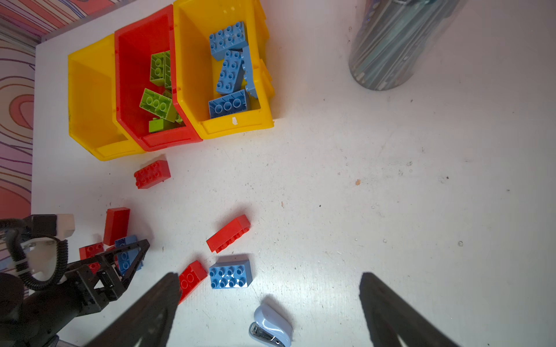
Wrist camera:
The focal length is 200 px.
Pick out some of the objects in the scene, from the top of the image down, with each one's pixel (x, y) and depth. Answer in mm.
clear container: [393, 36]; 177 mm
blue toy brick: [233, 37]; 310 mm
red plastic bin: [135, 42]; 332 mm
blue toy brick: [247, 66]; 287 mm
green toy brick: [157, 68]; 357 mm
yellow plastic bin: [197, 73]; 318 mm
blue toy brick: [232, 73]; 302 mm
green toy brick: [168, 85]; 350 mm
blue toy brick: [238, 101]; 302 mm
green toy brick: [161, 106]; 320 mm
yellow plastic bin: [93, 124]; 383 mm
green toy brick: [156, 125]; 338 mm
red toy brick: [157, 172]; 350 mm
red toy brick: [116, 224]; 379 mm
red toy brick: [240, 225]; 285 mm
blue toy brick: [238, 274]; 290 mm
red toy brick: [192, 276]; 316 mm

